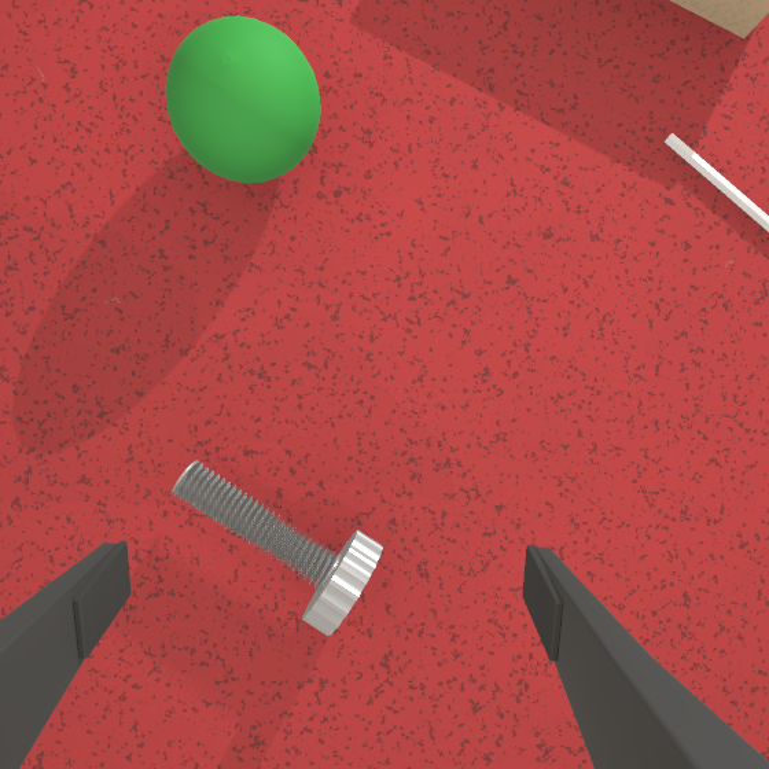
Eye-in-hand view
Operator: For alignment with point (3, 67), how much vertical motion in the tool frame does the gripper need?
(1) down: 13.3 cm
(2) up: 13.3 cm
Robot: (2)
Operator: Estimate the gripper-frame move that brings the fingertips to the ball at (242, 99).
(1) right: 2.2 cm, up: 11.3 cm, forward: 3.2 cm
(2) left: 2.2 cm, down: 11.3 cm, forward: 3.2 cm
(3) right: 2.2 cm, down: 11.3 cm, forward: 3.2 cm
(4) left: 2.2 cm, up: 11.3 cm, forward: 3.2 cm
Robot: (4)
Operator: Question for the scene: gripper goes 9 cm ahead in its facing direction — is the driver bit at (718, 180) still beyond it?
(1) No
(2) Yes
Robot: (1)
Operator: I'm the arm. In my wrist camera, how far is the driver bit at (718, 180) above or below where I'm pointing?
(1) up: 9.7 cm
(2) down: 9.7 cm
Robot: (1)
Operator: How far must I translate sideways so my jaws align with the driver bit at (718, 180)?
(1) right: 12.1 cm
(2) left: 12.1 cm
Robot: (1)
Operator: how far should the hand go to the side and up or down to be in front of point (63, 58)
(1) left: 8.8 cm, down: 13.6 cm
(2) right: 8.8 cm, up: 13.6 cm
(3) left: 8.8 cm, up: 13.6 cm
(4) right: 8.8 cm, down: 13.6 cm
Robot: (3)
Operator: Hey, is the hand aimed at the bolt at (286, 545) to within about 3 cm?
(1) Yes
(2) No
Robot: (1)
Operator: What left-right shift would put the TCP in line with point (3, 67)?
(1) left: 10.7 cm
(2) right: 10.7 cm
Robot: (1)
